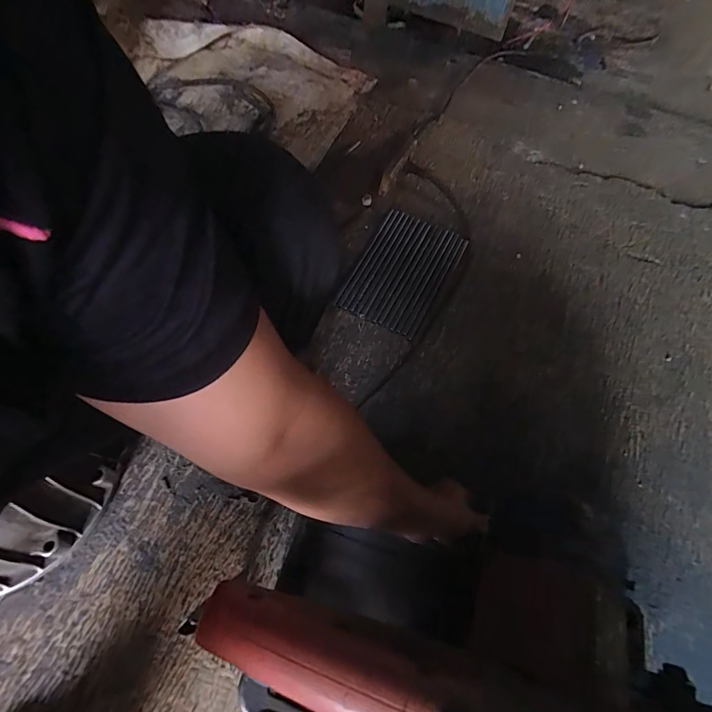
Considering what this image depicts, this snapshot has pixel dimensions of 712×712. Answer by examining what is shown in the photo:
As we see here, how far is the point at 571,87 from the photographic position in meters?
1.04

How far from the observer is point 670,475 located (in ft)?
2.12

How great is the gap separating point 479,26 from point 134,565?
4.746 ft

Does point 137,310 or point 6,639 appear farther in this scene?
point 6,639

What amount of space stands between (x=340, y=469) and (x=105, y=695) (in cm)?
45.4

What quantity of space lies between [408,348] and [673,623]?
0.54 meters

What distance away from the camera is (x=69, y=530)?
1.726ft

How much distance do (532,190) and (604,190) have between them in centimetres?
18.4

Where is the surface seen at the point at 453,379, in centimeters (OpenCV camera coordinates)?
(17.0, 4.1, 69.4)

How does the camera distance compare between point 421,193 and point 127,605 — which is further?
point 421,193

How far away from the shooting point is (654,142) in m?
0.99

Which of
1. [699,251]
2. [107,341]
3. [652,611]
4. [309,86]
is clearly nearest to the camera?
[107,341]

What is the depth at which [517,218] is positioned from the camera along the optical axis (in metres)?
0.87

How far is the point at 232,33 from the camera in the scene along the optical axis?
1.09 meters

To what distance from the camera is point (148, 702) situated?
18.92 inches

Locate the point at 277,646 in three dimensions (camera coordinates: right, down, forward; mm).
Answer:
(-39, 144, 199)

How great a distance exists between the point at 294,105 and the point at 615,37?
0.96 meters

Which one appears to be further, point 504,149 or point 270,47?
point 270,47

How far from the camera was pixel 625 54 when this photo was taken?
1.15 metres

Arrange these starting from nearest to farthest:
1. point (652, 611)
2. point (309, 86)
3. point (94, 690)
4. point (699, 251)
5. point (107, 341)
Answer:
point (107, 341) → point (94, 690) → point (652, 611) → point (699, 251) → point (309, 86)

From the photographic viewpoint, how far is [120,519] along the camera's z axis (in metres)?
0.57

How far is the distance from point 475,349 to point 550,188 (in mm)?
456

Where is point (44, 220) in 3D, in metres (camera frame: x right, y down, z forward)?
(-0.099, -0.043, 0.127)
